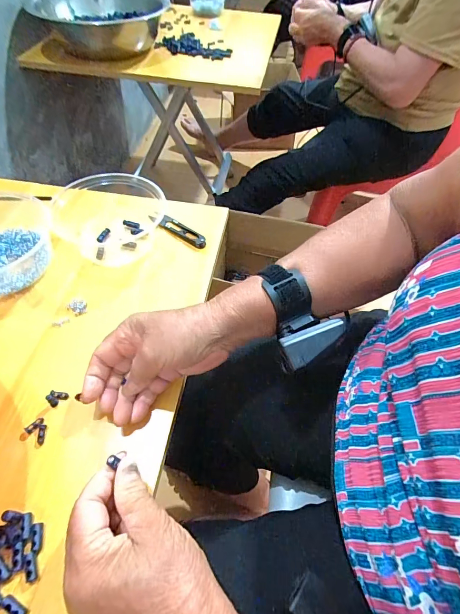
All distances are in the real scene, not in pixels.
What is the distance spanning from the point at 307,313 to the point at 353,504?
0.508ft

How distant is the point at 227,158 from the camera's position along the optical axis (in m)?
1.37

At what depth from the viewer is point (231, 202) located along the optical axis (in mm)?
1053

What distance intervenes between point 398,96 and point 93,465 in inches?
36.86

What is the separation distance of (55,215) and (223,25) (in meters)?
0.93

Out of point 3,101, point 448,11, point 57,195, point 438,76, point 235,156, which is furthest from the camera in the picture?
point 235,156

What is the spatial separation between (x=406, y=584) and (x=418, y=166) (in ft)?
3.42

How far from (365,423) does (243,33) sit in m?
1.28

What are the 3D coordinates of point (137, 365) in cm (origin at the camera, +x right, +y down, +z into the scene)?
(-7.8, 5.0, 29.2)

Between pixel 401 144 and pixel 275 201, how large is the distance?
368 millimetres

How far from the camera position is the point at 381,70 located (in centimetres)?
75.6

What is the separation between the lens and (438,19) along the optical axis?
662mm

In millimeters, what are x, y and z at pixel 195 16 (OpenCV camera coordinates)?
(-101, -864, 1036)

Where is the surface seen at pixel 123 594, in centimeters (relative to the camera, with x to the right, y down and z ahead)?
(-6.1, 16.5, 19.5)

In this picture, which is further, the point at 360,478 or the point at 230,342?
the point at 230,342

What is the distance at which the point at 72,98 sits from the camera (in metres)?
1.04

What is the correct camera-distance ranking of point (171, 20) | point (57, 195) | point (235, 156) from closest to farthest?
point (57, 195)
point (171, 20)
point (235, 156)

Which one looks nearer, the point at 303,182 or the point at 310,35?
the point at 310,35

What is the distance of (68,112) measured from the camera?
1.04m

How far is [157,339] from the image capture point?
0.947ft

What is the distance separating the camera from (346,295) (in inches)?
12.40

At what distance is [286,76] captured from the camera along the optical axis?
5.077ft

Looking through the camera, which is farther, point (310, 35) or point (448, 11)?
point (310, 35)
